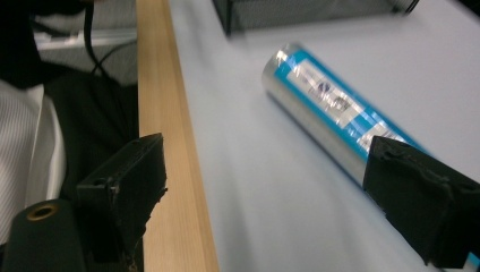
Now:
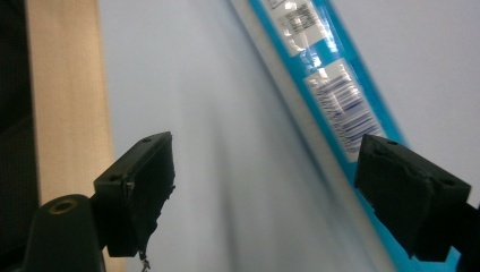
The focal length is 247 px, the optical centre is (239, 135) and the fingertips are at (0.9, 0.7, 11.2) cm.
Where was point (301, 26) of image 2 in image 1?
[343, 108]
